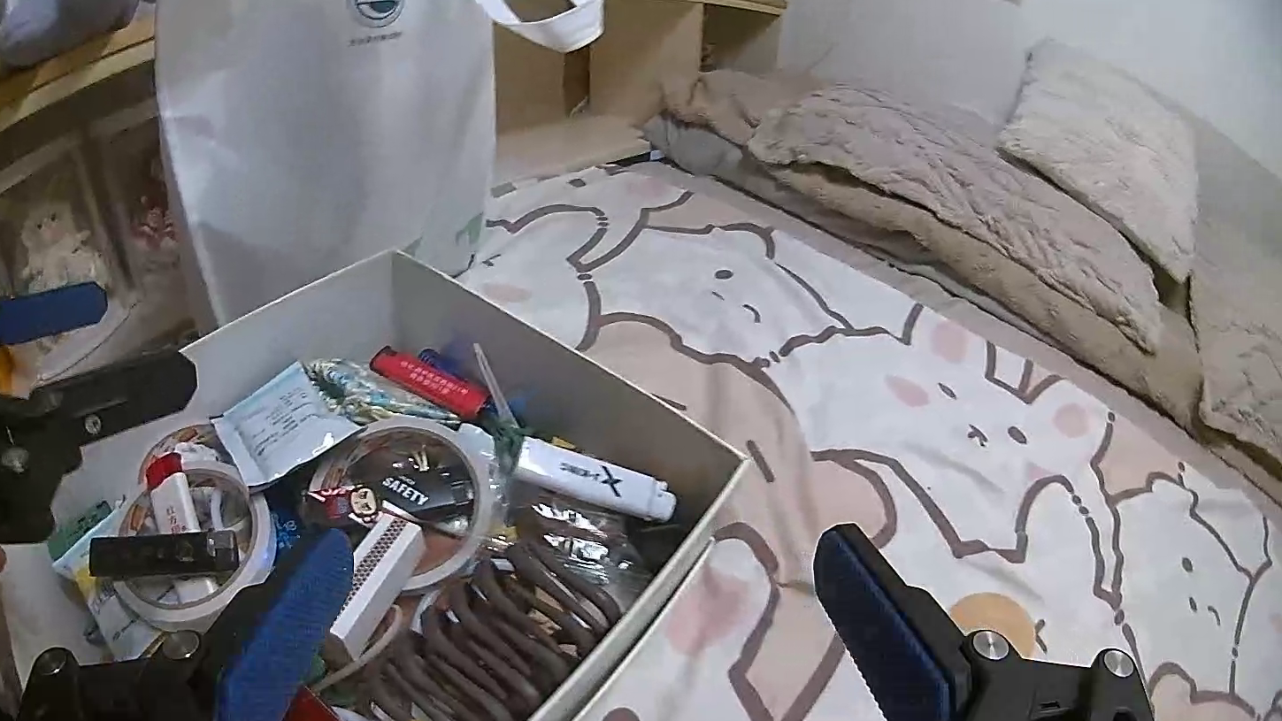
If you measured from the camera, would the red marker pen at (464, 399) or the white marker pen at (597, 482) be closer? The white marker pen is closest.
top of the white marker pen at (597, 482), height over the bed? Its top is 9.6 centimeters up.
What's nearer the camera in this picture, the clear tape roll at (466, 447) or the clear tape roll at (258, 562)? The clear tape roll at (258, 562), it seems.
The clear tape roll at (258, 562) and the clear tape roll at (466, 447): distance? About 11.7 centimeters.
